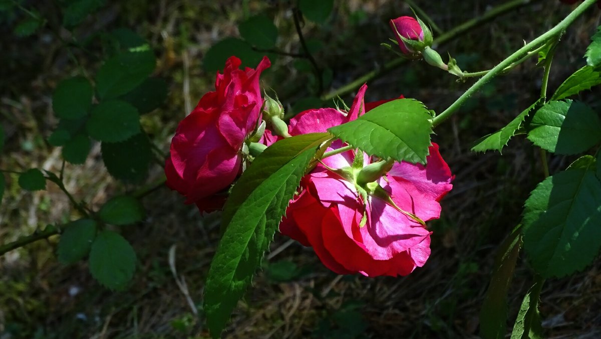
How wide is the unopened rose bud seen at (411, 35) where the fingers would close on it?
~1.6 centimeters
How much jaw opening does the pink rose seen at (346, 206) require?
~8.0 centimeters
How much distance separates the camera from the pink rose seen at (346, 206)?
~37.4 centimeters
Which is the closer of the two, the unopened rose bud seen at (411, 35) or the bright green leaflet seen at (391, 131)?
the bright green leaflet
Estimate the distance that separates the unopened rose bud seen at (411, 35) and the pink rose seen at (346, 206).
~9.5 centimeters
